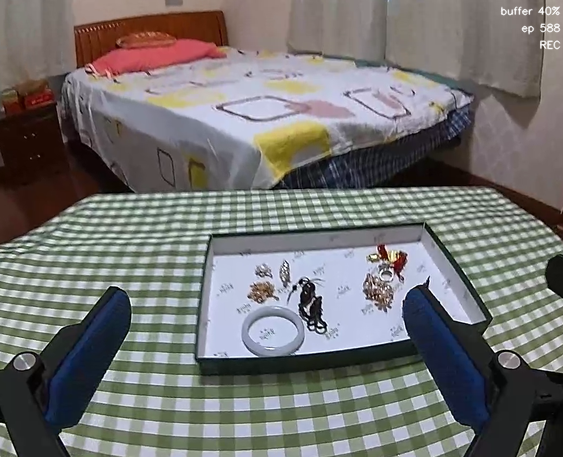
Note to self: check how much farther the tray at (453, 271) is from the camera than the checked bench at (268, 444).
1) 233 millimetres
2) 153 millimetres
2
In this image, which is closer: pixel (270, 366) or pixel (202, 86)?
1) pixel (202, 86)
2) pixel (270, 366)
2
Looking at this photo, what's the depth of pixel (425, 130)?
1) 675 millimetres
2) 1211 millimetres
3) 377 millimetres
2
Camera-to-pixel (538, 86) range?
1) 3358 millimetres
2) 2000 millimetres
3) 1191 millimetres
3
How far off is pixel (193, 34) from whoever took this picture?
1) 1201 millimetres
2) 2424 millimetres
2
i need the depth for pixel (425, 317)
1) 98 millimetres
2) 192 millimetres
1
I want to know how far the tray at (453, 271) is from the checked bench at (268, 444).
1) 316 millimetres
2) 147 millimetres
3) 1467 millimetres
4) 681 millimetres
1
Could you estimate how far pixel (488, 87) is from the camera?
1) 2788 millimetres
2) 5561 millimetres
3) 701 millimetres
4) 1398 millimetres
4
